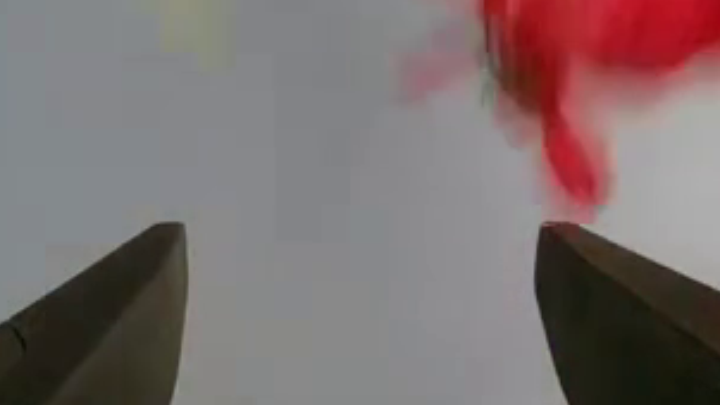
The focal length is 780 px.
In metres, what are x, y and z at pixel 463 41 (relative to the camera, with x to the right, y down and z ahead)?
(0.044, -0.070, 0.334)

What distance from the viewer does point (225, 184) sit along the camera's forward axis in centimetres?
28.9

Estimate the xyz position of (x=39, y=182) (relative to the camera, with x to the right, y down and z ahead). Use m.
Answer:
(-0.116, -0.007, 0.274)

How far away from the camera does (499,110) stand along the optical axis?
0.326 meters

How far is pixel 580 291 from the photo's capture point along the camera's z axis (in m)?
0.097

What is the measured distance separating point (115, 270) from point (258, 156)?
0.211 meters

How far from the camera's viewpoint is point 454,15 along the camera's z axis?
1.109 feet

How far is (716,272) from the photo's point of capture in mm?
322

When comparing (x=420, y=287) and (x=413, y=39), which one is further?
(x=413, y=39)

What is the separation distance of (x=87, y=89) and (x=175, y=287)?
0.218 metres

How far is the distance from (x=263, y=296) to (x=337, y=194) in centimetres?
4.9

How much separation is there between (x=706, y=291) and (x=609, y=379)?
0.049 feet

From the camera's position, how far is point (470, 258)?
301 millimetres

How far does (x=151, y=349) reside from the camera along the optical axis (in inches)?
3.40

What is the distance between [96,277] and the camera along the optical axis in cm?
8.4

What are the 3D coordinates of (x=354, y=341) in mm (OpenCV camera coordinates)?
(-3, 49, 280)

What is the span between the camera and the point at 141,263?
0.290 ft

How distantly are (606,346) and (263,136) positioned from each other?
0.726 feet

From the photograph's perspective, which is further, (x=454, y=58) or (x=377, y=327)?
(x=454, y=58)

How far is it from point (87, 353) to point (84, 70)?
9.78 inches
